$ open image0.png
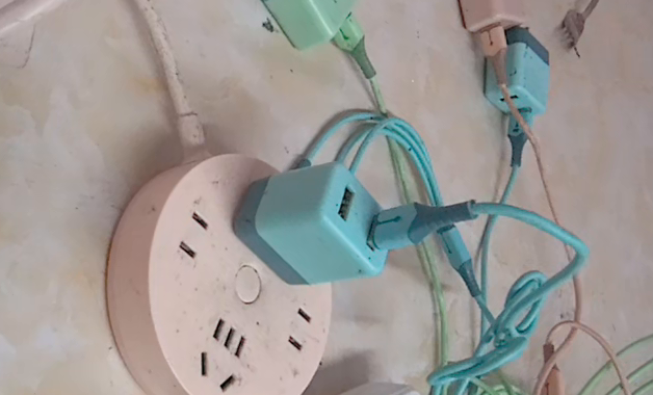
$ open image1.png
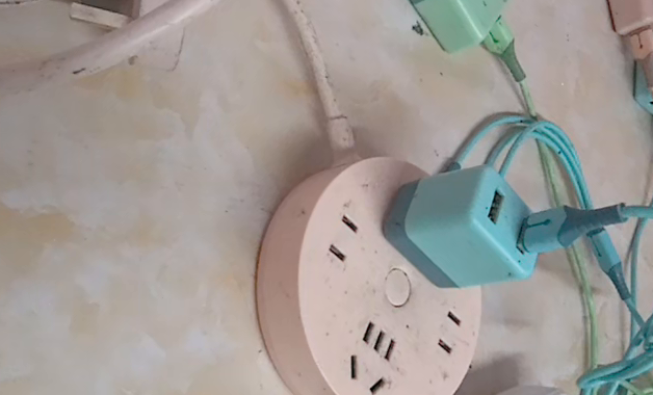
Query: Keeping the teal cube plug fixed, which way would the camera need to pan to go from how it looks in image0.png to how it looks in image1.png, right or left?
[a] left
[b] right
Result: [a]
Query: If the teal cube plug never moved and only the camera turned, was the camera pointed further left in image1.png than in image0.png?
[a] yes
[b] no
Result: [a]
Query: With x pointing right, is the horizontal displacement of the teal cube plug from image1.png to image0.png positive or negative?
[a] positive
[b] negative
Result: [b]
